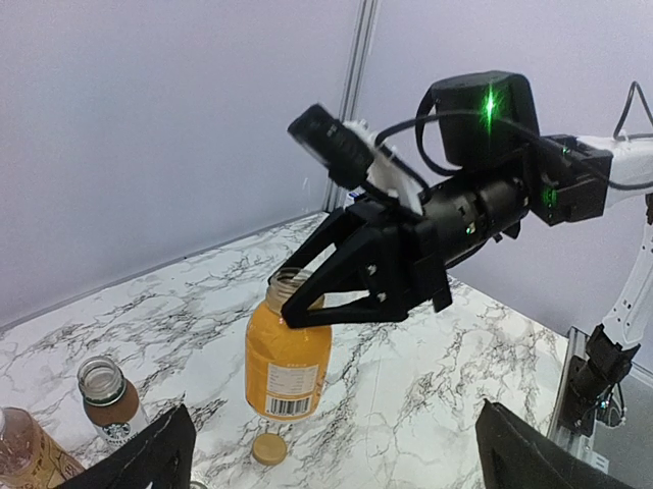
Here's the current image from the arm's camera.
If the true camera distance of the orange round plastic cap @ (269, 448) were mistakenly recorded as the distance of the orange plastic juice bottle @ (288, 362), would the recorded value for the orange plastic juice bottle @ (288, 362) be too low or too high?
Too high.
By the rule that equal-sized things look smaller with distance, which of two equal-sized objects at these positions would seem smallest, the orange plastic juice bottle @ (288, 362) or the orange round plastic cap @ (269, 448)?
The orange round plastic cap.
